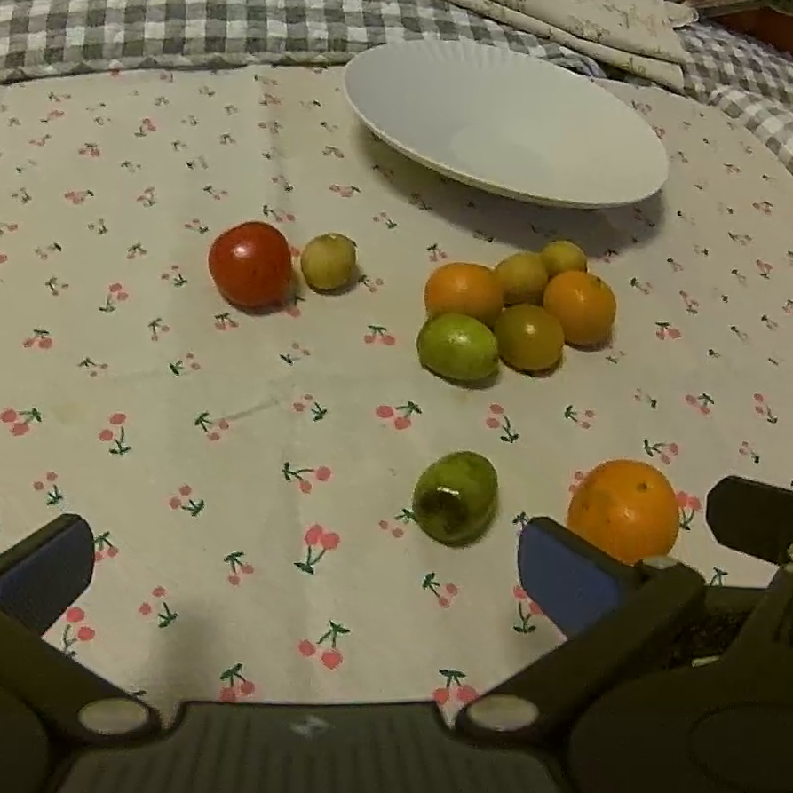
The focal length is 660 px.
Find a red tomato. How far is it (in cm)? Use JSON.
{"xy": [249, 259], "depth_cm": 28.8}
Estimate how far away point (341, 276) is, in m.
0.309
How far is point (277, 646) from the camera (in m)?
0.198
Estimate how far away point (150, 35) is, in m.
0.450
